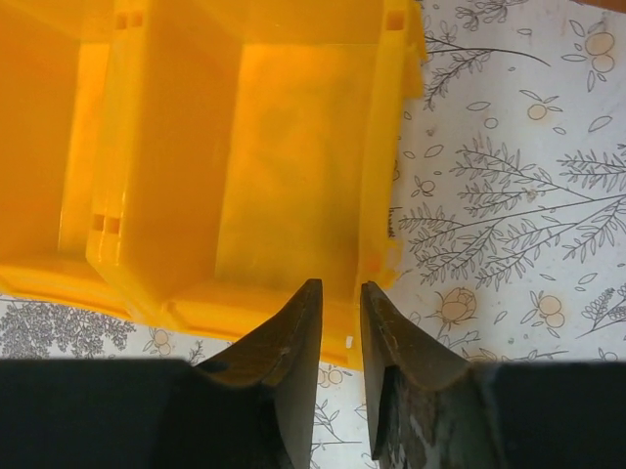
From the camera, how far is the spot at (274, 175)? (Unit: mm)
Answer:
247
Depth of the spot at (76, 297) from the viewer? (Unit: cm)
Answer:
24.1
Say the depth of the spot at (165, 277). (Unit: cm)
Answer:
21.4
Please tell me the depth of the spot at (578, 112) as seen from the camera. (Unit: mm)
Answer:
198
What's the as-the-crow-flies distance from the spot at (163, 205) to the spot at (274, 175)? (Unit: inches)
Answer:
2.6
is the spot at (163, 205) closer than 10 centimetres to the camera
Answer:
Nope.
